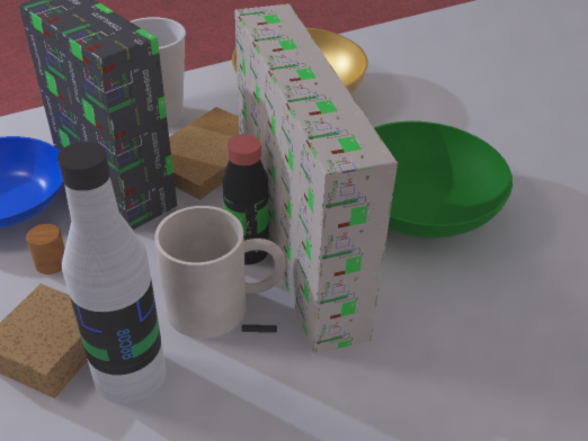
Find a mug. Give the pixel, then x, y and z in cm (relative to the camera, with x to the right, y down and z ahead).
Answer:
(213,284), at (-6.7, 5.3, 59.4)

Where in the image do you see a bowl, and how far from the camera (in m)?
(1, 181), 0.791 m

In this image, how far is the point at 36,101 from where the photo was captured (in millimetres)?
2408

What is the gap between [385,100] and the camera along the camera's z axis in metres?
0.943

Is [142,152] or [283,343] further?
[142,152]

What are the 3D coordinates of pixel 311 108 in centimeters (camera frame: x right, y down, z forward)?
(1.4, -8.7, 55.4)

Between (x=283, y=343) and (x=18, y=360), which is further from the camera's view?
(x=283, y=343)

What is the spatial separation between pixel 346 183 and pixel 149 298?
6.71 inches

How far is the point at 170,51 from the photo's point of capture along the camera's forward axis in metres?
0.811

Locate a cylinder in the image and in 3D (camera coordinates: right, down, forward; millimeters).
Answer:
(46, 248), at (-231, 26, 669)

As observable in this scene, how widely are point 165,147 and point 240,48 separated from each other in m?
0.124

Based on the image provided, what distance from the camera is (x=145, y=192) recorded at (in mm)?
727

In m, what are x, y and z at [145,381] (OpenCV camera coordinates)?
(-0.120, 0.131, 0.576)

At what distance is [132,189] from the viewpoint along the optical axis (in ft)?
2.335

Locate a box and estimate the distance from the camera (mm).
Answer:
(315,176), 515 mm

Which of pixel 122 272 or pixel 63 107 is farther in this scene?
pixel 63 107

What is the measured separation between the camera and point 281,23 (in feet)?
2.172

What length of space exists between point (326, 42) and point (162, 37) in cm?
22.9

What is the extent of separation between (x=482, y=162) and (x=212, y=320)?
36.3 cm

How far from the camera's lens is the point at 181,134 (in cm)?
83.8

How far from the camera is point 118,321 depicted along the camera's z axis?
0.518m
